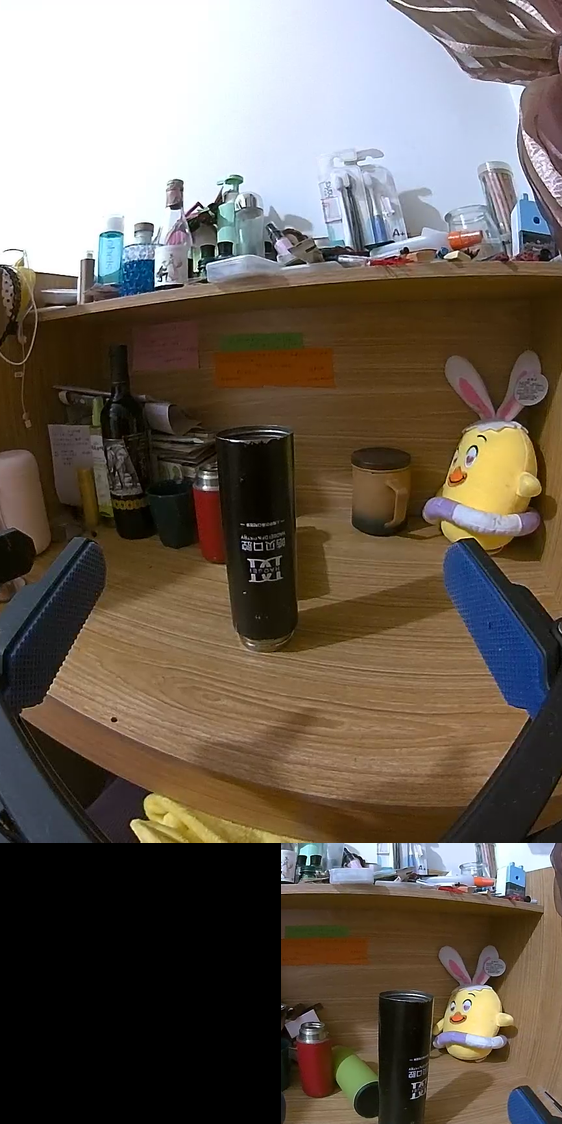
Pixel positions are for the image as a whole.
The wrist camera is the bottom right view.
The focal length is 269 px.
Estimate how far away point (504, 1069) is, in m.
0.586
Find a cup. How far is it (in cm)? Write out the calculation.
Position in the image: (404, 1068)
Endpoints: (378, 1068), (428, 1069)
Apparent size = sqrt((428 - 378)^2 + (1069 - 1068)^2) = 50 px
True size ≈ 6.0 cm
Distance from the camera = focal length * true size / apparent size = 269 * 6.0 / 50 = 32.3 cm
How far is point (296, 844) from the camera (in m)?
0.371
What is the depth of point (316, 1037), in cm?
42.7
